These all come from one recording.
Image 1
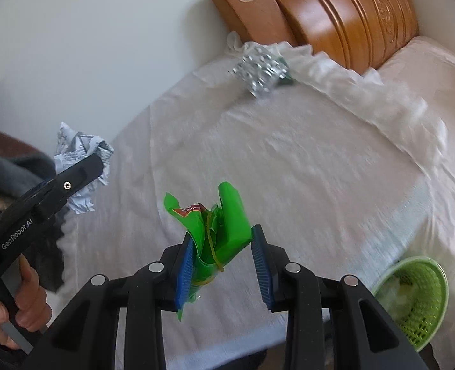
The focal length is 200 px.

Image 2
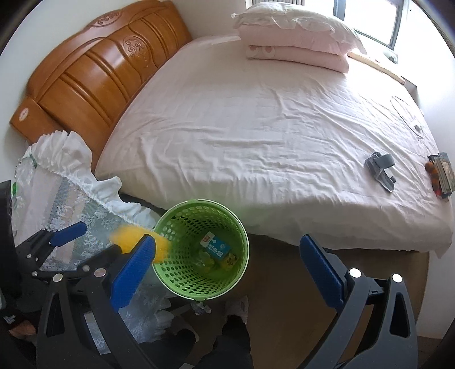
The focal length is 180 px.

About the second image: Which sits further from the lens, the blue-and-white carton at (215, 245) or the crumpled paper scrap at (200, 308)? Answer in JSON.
{"answer": "crumpled paper scrap"}
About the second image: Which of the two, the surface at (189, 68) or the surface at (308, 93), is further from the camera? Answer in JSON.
{"answer": "surface at (189, 68)"}
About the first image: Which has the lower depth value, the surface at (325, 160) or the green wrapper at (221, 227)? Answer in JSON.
{"answer": "green wrapper at (221, 227)"}
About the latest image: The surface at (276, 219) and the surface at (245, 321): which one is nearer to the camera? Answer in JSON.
{"answer": "surface at (276, 219)"}
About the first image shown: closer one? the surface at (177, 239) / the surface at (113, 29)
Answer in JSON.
{"answer": "surface at (177, 239)"}
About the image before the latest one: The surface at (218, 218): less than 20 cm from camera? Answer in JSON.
{"answer": true}
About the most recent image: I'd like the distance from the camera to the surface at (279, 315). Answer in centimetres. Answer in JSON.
{"answer_cm": 72.3}
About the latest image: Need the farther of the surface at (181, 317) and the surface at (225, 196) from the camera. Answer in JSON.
{"answer": "surface at (181, 317)"}
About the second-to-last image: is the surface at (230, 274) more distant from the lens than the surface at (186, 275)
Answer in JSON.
{"answer": true}
